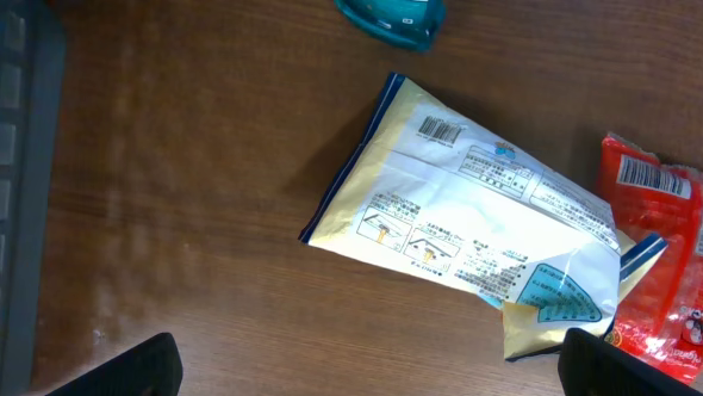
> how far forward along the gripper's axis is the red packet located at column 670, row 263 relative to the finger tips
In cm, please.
About 13.7cm
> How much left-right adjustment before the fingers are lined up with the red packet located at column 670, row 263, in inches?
Right by 7.5in
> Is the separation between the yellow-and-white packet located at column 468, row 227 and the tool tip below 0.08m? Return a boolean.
False
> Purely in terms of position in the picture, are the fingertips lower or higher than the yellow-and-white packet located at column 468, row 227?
Lower
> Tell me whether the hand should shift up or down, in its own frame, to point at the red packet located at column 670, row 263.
Down
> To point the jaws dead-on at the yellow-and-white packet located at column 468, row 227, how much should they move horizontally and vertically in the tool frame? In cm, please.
Right by 6.0cm / down by 4.0cm
